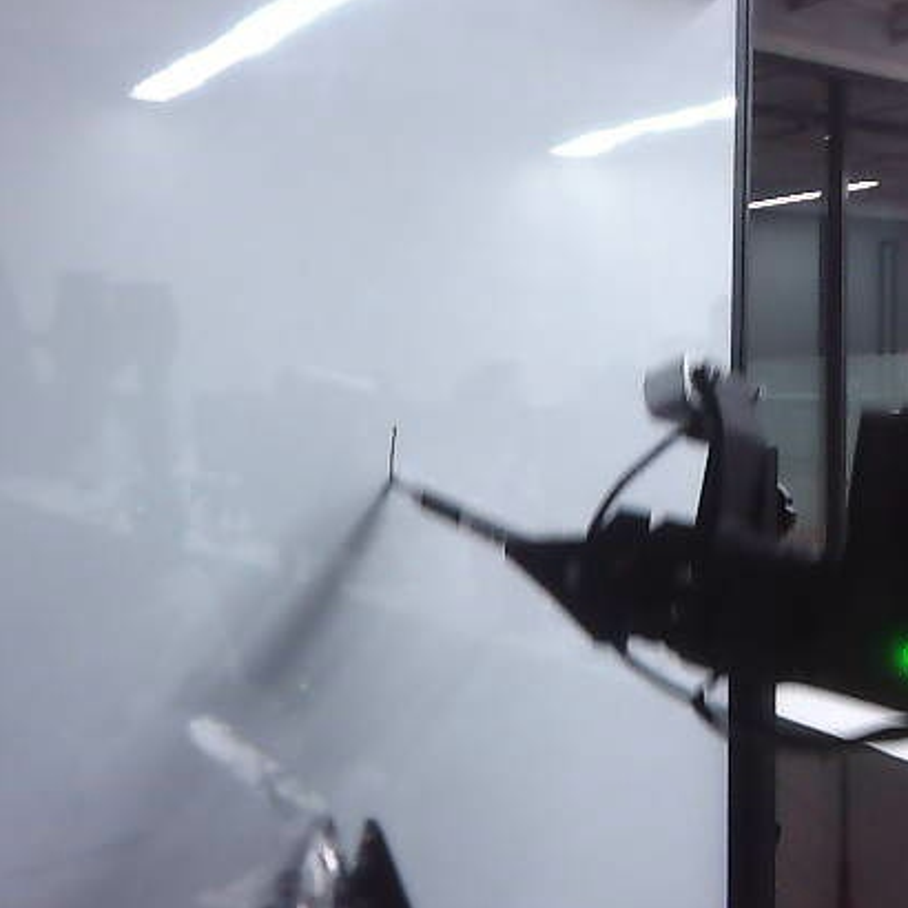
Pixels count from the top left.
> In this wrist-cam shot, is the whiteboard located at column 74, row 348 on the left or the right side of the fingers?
Left.
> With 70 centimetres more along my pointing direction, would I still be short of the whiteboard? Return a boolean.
False
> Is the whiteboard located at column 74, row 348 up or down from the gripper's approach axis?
Down.
